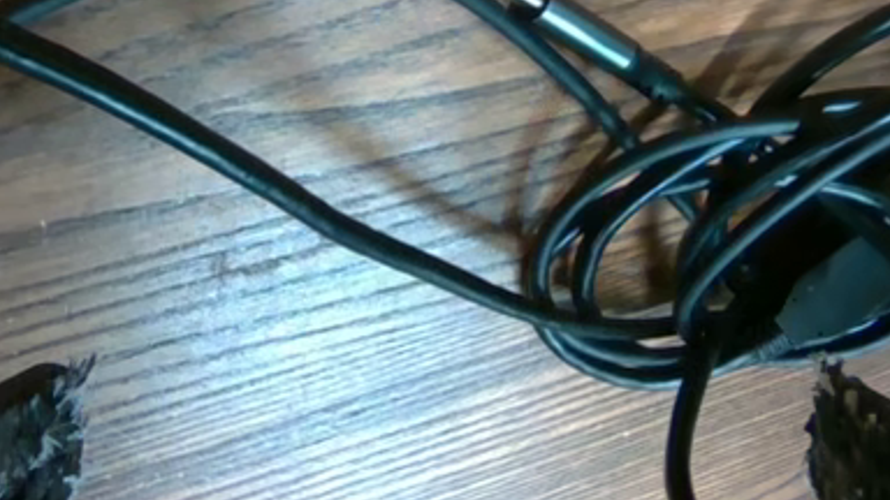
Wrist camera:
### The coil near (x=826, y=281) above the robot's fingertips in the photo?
Yes.

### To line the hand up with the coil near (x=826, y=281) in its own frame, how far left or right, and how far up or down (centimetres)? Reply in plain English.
To center the coil near (x=826, y=281) on the tool axis, the gripper moves 7.9 centimetres right and 2.3 centimetres down.

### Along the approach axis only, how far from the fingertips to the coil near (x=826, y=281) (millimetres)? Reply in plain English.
The fingertips would draw level with the coil near (x=826, y=281) after a forward move of 60 millimetres.

